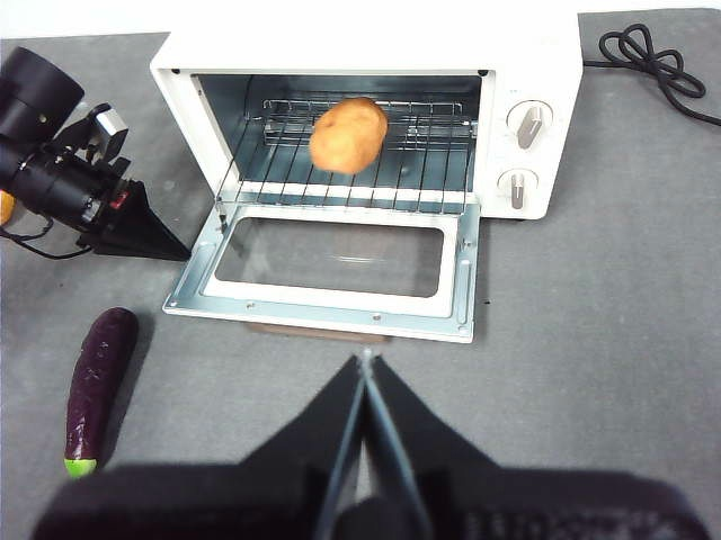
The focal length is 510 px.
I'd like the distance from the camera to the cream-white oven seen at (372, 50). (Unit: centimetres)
It's 42.0 cm away.

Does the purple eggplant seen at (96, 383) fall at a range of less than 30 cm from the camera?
no

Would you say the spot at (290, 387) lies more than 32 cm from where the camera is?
yes

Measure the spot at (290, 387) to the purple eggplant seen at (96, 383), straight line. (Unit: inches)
It comes to 6.6 in.

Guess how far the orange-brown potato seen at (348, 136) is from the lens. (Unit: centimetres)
Approximately 47.7 cm.

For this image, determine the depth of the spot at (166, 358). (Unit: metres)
Approximately 0.503 m.

